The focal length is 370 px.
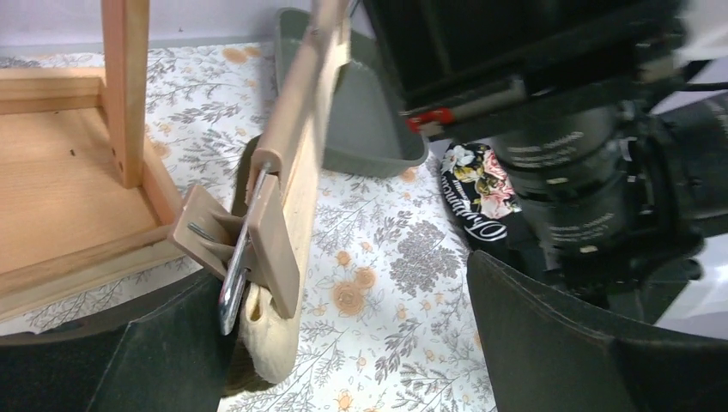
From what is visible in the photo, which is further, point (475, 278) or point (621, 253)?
point (621, 253)

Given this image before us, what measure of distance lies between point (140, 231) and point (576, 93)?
0.409 meters

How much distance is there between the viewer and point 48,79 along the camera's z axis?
0.386 metres

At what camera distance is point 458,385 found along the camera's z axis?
0.469 m

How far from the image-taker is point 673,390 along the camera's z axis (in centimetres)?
5.3

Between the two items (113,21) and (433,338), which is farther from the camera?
(433,338)

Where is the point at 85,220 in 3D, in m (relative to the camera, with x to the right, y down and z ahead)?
(-0.281, 0.011, 0.367)

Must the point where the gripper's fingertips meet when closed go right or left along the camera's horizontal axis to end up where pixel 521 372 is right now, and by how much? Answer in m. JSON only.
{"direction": "right", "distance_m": 0.044}

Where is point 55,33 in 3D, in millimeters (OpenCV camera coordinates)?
(-405, -229, 477)

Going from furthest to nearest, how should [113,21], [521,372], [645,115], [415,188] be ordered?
[415,188] > [113,21] > [645,115] > [521,372]

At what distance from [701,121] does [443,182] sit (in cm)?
51.5

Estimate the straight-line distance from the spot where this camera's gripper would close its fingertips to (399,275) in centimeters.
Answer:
38.8

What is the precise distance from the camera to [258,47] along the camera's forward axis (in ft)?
2.201

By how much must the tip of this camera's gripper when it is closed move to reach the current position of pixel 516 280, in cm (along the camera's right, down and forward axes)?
(4.7, 0.1, -4.2)

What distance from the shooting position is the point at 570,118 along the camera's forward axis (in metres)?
0.148

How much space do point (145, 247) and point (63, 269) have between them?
6.1 centimetres

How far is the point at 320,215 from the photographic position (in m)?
0.519

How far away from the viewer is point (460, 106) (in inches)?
5.88

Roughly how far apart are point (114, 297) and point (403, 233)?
38.1cm

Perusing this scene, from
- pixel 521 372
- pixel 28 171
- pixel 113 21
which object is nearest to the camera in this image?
pixel 521 372

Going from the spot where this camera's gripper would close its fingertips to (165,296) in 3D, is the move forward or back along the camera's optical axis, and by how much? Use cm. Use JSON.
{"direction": "back", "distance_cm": 5.4}

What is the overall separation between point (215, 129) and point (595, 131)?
0.483 meters

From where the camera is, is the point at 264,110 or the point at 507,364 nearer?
the point at 507,364

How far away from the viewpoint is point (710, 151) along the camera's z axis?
0.163m

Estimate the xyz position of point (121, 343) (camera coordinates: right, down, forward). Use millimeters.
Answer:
(-46, 25, 69)

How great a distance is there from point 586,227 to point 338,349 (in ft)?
1.025

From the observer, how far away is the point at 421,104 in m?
0.158
